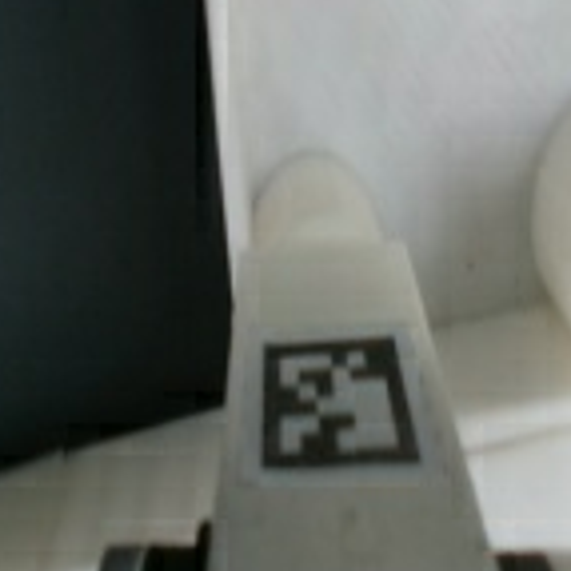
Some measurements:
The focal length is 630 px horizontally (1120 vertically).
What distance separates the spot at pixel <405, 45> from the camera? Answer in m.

0.138 m

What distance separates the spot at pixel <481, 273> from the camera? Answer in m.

0.151 m

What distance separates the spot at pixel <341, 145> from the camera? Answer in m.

0.142 m

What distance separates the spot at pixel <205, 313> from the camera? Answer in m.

0.151 m

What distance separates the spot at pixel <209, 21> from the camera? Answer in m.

0.109 m

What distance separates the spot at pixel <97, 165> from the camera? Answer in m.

0.142 m

